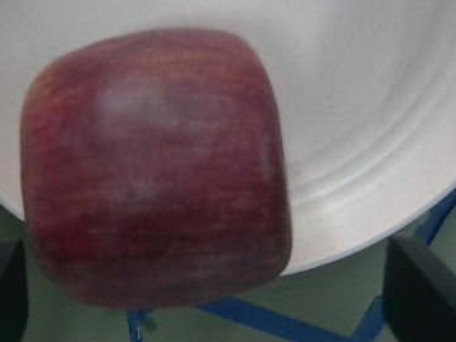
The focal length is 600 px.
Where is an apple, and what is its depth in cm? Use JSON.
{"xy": [153, 171], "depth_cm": 13.7}
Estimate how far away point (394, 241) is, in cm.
14.0
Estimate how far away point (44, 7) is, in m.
0.188
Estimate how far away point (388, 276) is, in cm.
14.2
